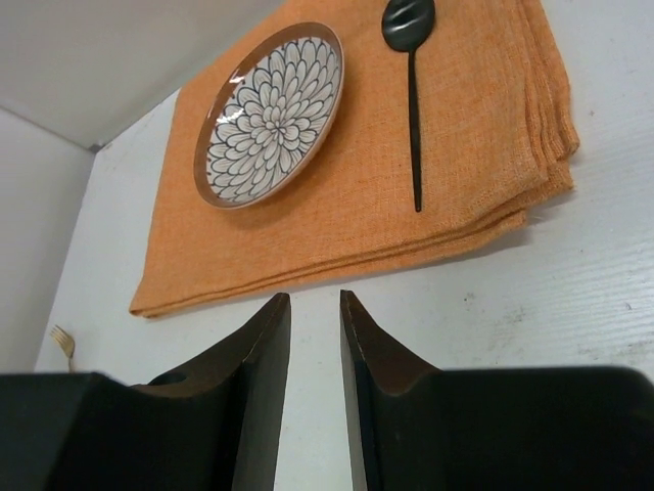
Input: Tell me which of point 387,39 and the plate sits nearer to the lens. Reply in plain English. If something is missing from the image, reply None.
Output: I'd say point 387,39.
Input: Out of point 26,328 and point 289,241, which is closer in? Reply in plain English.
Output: Point 289,241 is closest.
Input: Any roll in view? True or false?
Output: false
